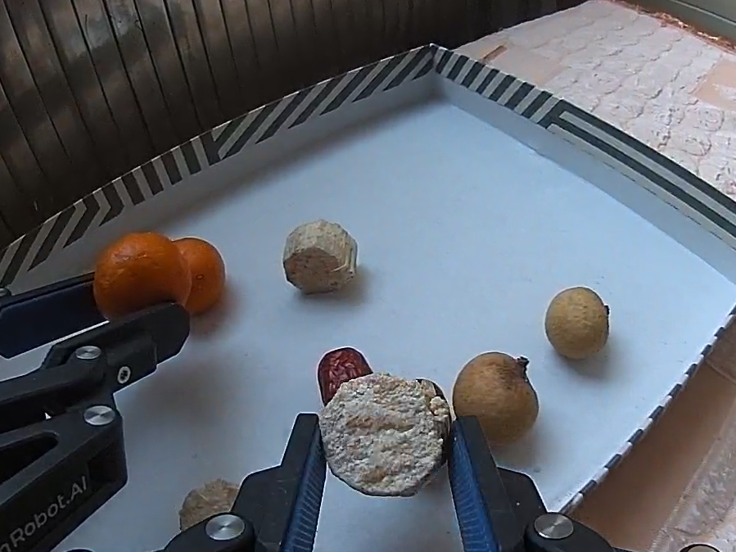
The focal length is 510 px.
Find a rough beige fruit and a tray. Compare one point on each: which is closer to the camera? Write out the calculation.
Rough beige fruit: at (494, 388), depth ~ 14.1 cm
Tray: at (480, 196), depth ~ 23.4 cm
Compare the depths: 14.1 < 23.4
Closer to the camera: rough beige fruit
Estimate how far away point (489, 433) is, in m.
0.141
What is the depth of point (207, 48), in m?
0.342
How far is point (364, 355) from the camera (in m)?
0.182
